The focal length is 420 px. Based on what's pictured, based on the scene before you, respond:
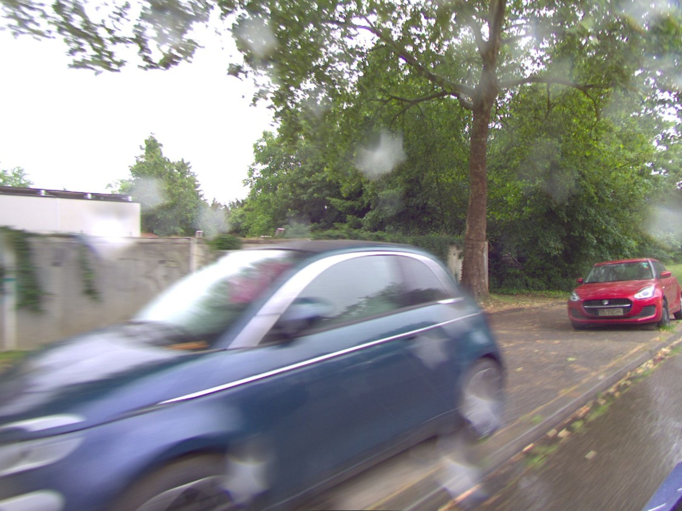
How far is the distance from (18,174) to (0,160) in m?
2.49

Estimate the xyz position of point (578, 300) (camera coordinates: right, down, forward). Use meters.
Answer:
(4.86, 0.89, 8.51)

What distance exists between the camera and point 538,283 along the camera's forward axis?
19.6 m

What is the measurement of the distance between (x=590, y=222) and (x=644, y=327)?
11.9 meters

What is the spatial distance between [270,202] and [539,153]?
21831 millimetres

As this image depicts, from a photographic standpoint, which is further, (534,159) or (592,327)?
(534,159)

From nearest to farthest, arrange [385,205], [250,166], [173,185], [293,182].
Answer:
[385,205] < [293,182] < [250,166] < [173,185]

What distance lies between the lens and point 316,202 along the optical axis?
1276 inches

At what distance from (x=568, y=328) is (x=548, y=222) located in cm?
1154

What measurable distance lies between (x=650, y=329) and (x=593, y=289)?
119cm

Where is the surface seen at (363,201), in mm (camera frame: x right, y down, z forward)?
(1493, -3419, 27617)

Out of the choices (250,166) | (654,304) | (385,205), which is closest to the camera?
(654,304)

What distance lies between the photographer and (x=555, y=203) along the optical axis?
18091mm

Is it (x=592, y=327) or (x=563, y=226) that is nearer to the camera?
(x=592, y=327)

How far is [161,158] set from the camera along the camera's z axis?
140ft

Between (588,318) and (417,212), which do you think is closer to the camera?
(588,318)

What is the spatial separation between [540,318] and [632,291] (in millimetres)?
2841

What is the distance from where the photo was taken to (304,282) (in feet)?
12.3

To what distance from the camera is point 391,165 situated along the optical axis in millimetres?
21017

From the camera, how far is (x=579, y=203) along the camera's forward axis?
18.3m

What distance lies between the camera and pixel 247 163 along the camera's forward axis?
3790 centimetres

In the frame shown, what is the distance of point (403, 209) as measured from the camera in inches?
1038

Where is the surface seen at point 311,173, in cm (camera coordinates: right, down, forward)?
(-225, -603, 3212)
